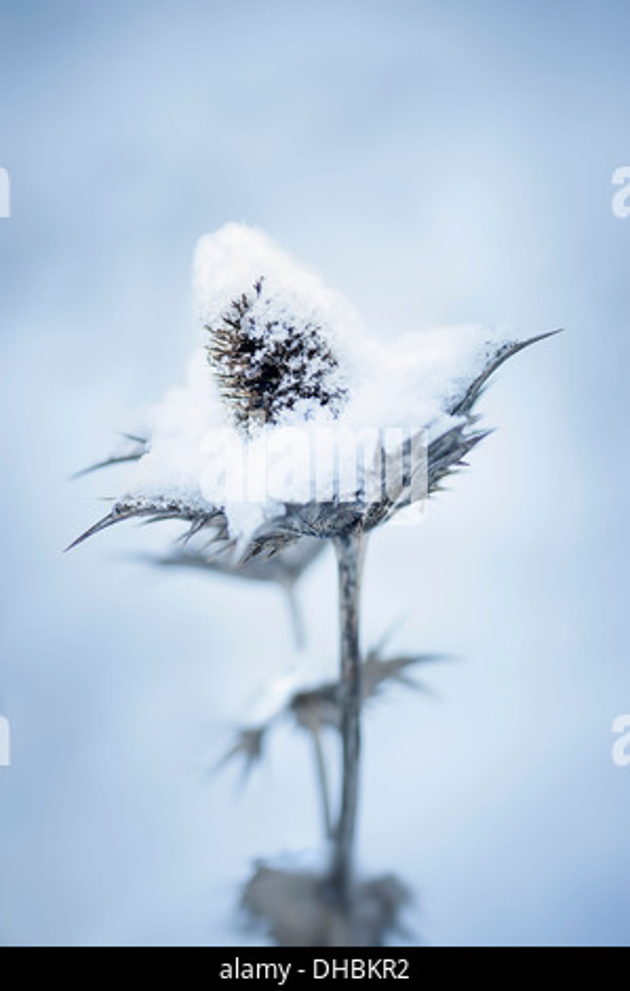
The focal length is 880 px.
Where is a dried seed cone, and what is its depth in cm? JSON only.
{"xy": [272, 363], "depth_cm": 15.6}
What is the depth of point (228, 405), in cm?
16.1
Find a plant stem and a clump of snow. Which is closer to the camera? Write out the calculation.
Plant stem: at (350, 707), depth ~ 16.2 cm
Clump of snow: at (293, 443), depth ~ 14.2 cm
Comparison: 14.2 < 16.2
Closer: clump of snow
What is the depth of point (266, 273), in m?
0.150
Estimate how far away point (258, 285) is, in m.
0.150
